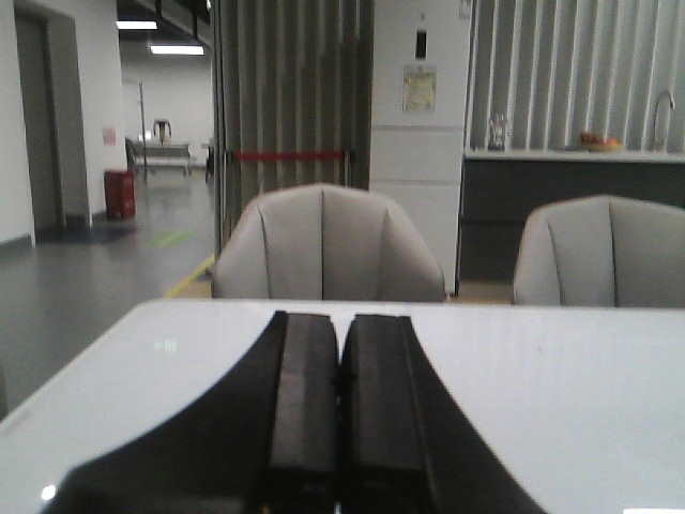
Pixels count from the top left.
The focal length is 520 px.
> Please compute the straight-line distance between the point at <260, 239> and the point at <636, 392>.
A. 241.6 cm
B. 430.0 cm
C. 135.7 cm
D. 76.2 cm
D
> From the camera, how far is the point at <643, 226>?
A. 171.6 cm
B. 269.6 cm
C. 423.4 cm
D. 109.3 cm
D
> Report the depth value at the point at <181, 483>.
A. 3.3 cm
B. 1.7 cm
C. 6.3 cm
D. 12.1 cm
C
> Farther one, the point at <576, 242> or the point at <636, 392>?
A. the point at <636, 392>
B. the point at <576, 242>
B
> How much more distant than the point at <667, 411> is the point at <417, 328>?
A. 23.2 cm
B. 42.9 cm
A
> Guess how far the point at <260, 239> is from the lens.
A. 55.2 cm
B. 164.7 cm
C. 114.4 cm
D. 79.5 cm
C
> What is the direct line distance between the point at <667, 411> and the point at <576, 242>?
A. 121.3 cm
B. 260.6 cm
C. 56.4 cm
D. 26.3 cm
C
